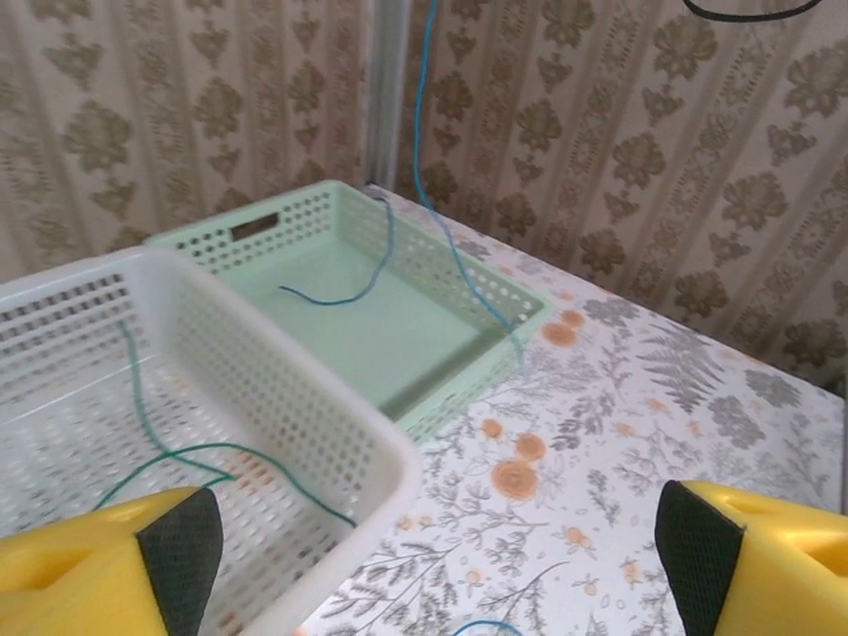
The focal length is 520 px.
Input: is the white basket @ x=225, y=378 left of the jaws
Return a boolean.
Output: true
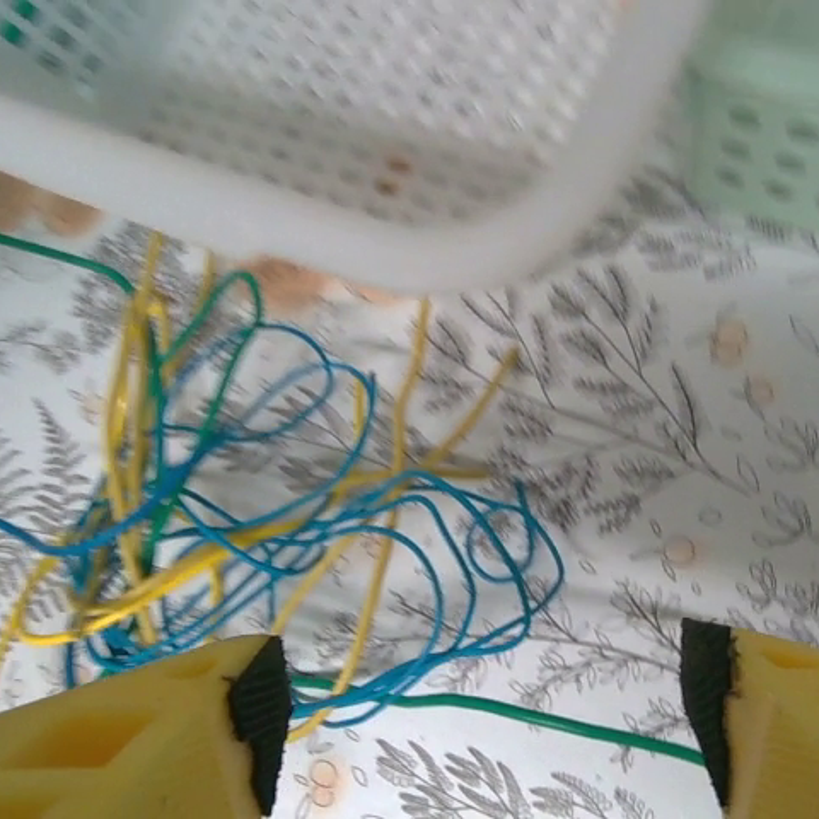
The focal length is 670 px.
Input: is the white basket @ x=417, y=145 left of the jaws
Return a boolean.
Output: true
